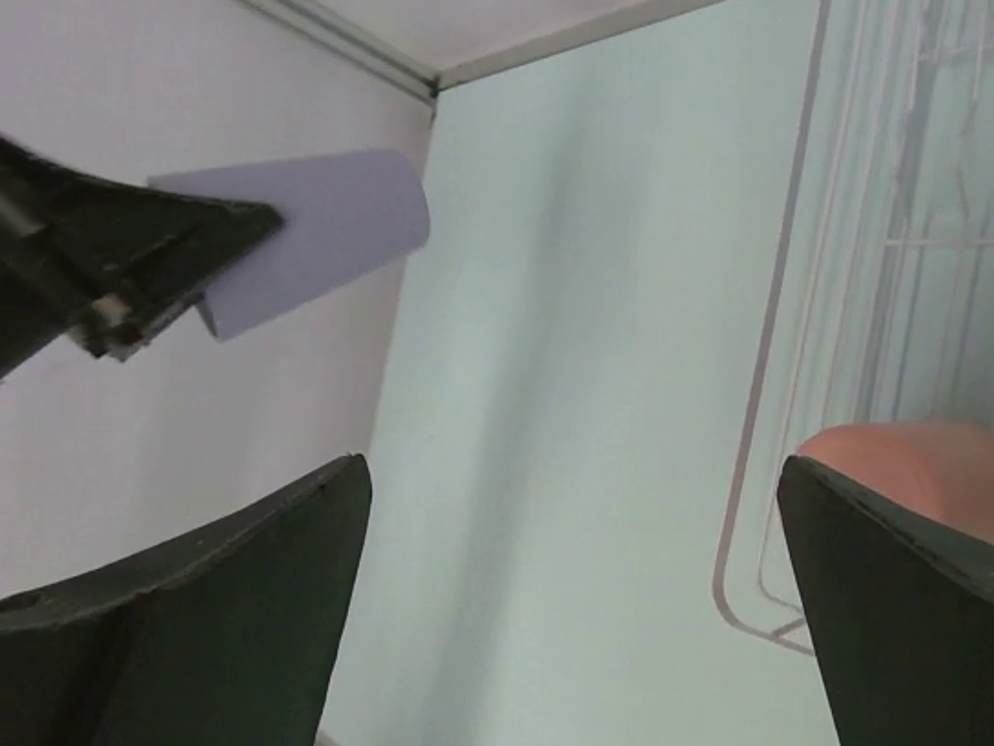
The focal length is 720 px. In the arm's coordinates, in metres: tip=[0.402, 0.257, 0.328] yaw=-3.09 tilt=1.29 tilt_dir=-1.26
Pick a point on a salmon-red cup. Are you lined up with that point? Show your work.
Salmon-red cup: pixel (954, 473)
Spot straight below the gripper: (974, 551)
Offset right in the image ~ 0.028 m (as if seen from straight overhead; perspective puts the point's pixel left of the landing spot)
Offset up in the image ~ 0.020 m
Image right, in the arm's axes = (cos(yaw), sin(yaw)) = (cos(-3.09), sin(-3.09)) = (-0.999, -0.052)
Image up, in the arm's axes = (-sin(yaw), cos(yaw)) = (0.052, -0.999)
Move = offset right * image right + offset up * image up = 0.028 * (-0.999, -0.052) + 0.020 * (0.052, -0.999) = (-0.027, -0.021) m
New position = tip + move = (0.402, 0.257) + (-0.027, -0.021) = (0.375, 0.236) m
Distance to move = sqrt((-0.027)**2 + (-0.021)**2) = 0.034 m
Lined up (within 0.02 m)? 0.034 >= 0.02, so no
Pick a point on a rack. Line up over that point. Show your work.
Rack: pixel (965, 259)
Spot straight below the gripper: (974, 551)
Offset right in the image ~ 0.022 m
Offset up in the image ~ 0.155 m
Image right, in the arm's axes = (cos(yaw), sin(yaw)) = (cos(-3.09), sin(-3.09)) = (-0.999, -0.052)
Image up, in the arm's axes = (-sin(yaw), cos(yaw)) = (0.052, -0.999)
Move = offset right * image right + offset up * image up = 0.022 * (-0.999, -0.052) + 0.155 * (0.052, -0.999) = (-0.014, -0.156) m
New position = tip + move = (0.402, 0.257) + (-0.014, -0.156) = (0.388, 0.101) m
Distance to move = sqrt((-0.014)**2 + (-0.156)**2) = 0.157 m
Lined up before moving (within 0.02 m)? 0.157 >= 0.02, so no
